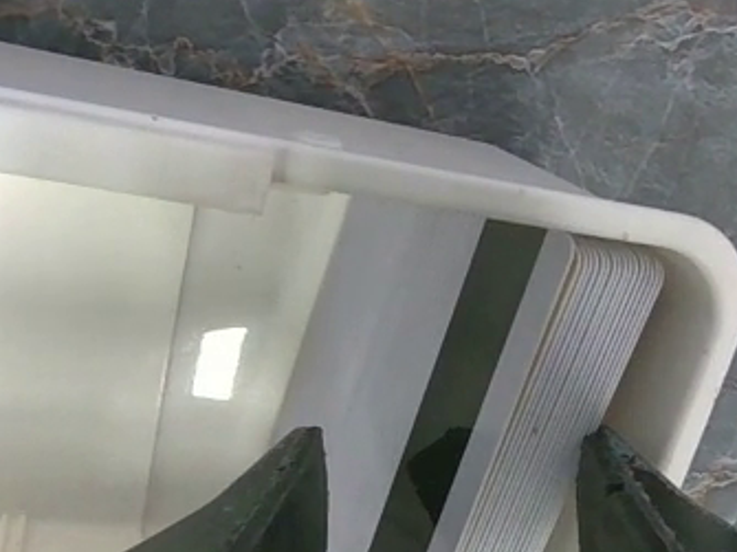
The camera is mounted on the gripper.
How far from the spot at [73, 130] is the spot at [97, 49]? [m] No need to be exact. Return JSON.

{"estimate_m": 0.07}

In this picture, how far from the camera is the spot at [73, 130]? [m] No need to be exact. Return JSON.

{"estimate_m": 0.10}

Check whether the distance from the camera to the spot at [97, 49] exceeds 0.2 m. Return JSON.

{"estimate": false}

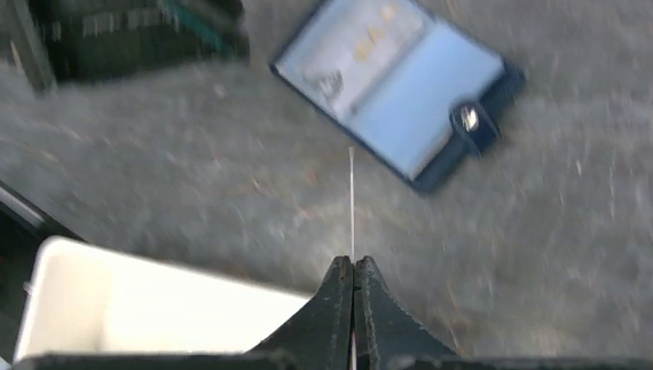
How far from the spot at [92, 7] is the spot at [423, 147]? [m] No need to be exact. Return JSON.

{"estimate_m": 0.20}

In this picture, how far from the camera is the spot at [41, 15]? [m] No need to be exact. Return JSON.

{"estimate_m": 0.19}

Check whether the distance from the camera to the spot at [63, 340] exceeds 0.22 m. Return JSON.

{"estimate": true}

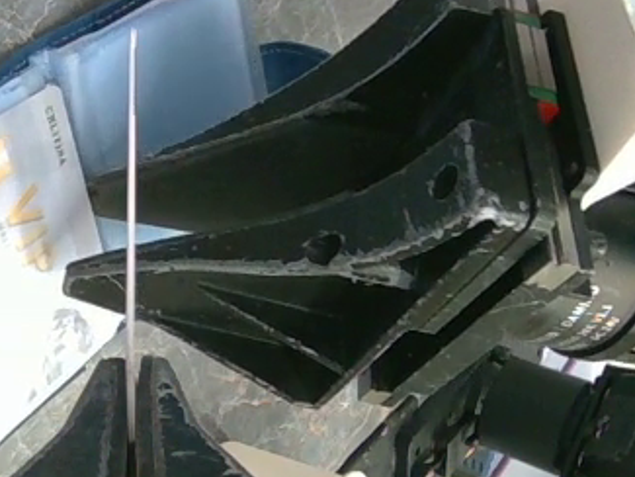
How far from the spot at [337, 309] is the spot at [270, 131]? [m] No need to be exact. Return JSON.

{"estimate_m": 0.05}

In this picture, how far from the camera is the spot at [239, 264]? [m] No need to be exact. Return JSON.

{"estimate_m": 0.20}

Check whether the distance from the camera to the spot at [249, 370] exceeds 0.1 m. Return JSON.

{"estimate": true}

